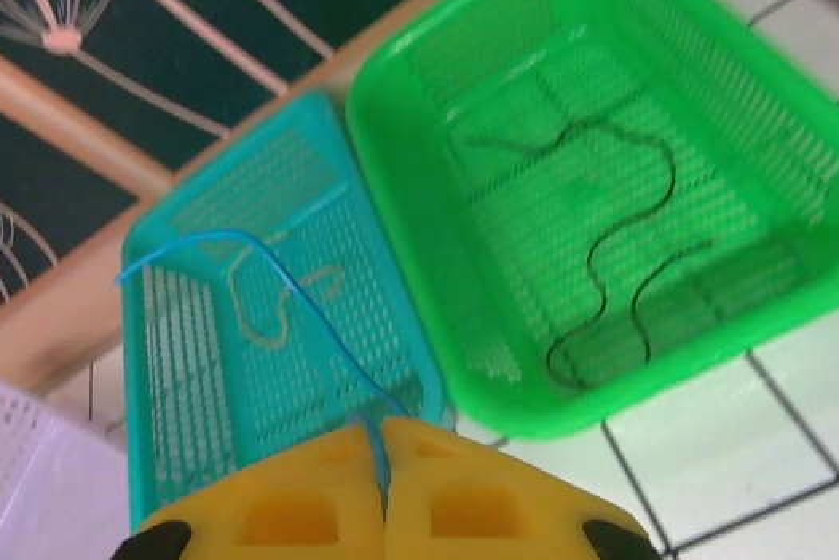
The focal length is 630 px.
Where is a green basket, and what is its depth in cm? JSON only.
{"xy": [619, 195], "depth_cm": 47.7}
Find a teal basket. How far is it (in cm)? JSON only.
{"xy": [236, 375], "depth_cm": 60.3}
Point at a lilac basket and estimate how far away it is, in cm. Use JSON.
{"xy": [24, 517], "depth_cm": 67.8}
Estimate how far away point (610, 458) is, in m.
0.403
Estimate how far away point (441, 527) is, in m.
0.069
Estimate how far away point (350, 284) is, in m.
0.584
